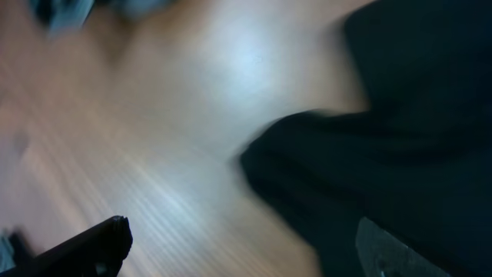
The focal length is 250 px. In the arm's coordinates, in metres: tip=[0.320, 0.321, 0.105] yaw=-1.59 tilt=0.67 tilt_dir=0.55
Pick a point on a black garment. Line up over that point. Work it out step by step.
Black garment: pixel (388, 164)
Spot straight below the gripper: (299, 198)
Error right in the image ≈ 0.063 m
Error up in the image ≈ 0.027 m
Image right, in the arm's axes = (cos(yaw), sin(yaw)) = (cos(-1.59), sin(-1.59)) = (-0.019, -1.000)
Image up, in the arm's axes = (-sin(yaw), cos(yaw)) = (1.000, -0.019)
Move = error right × image right + error up × image up = 0.063 × (-0.019, -1.000) + 0.027 × (1.000, -0.019) = (0.026, -0.064) m
Target = tip + move = (0.320, 0.321) + (0.026, -0.064) = (0.346, 0.257) m
Distance to move = √(0.026² + (-0.064)²) = 0.069 m
Lined up already (within 0.02 m)? 0.069 ≥ 0.02, so no
